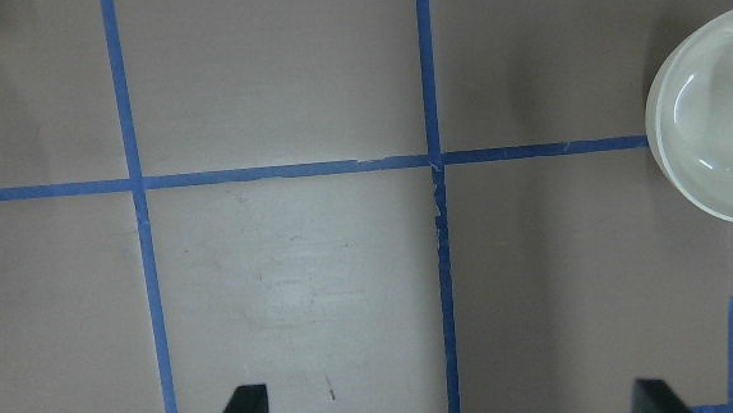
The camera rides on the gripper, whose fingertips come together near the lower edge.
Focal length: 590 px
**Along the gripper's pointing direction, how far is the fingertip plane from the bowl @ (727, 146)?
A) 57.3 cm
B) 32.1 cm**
B

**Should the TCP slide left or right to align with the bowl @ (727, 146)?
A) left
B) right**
B

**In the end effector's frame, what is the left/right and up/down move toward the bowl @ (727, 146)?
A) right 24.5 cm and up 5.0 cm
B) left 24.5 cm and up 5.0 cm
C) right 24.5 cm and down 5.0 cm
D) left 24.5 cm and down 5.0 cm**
A

